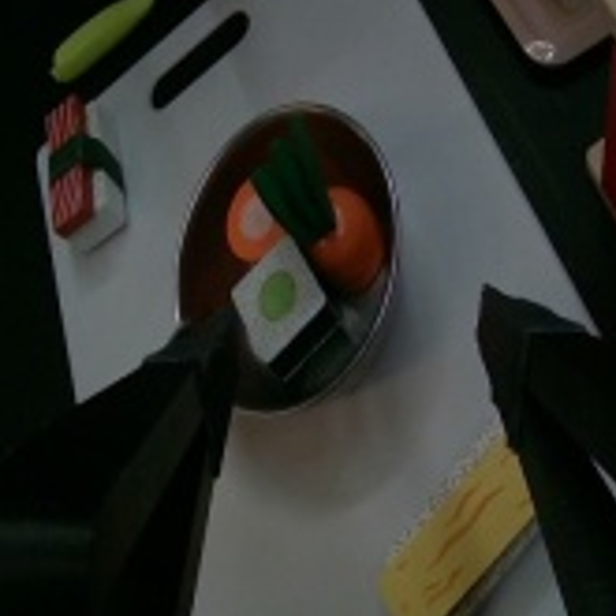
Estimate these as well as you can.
the bowl at (x=207, y=255) distance to camera - 32.0 centimeters
the spot at (x=386, y=535) range from camera - 28.0 centimeters
proximity winner the spot at (x=278, y=602) vs the spot at (x=28, y=84) - the spot at (x=278, y=602)
the spot at (x=24, y=132) distance to camera - 46.6 centimeters
the spot at (x=24, y=132) → the spot at (x=509, y=255) length - 38.0 centimeters
